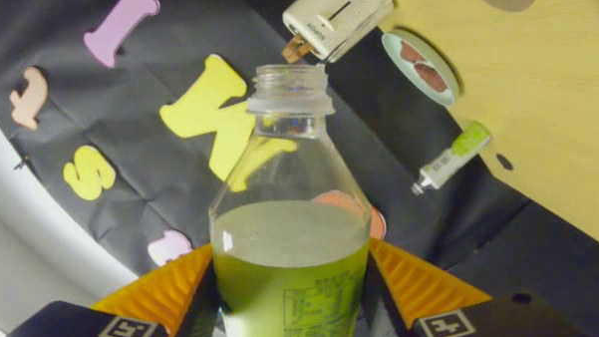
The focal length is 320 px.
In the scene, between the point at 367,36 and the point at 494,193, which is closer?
the point at 367,36

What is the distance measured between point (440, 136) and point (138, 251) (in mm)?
1207

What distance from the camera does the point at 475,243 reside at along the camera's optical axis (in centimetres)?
92.3

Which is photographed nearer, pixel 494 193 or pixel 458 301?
pixel 458 301

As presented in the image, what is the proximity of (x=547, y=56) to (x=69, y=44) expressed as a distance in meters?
1.241

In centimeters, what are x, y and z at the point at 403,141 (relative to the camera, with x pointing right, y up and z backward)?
(28.9, 8.0, -86.4)

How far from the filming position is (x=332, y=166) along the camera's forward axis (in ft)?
0.376

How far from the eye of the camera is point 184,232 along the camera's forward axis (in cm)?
107.9

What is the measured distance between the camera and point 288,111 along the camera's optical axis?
10.8 centimetres

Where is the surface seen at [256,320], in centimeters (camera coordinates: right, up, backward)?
(-1.6, -7.0, -11.2)

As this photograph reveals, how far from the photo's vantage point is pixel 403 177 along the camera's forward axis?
2.995 ft

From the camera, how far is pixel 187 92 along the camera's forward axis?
2.832ft

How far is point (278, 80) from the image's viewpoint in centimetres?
10.8

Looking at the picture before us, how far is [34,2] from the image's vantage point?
0.697m

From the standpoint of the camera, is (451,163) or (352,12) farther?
(451,163)

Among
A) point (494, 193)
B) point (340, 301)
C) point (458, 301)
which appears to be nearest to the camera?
point (458, 301)

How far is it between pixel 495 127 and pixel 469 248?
549 millimetres

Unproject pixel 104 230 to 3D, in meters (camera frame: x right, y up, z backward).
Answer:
(-0.792, -0.338, -1.133)

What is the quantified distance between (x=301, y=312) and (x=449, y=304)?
52mm

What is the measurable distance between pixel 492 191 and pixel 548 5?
2.759 feet

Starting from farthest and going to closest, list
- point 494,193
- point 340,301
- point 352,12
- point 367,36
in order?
1. point 494,193
2. point 367,36
3. point 352,12
4. point 340,301

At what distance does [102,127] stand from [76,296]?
1.229 m

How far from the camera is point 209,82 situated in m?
0.844
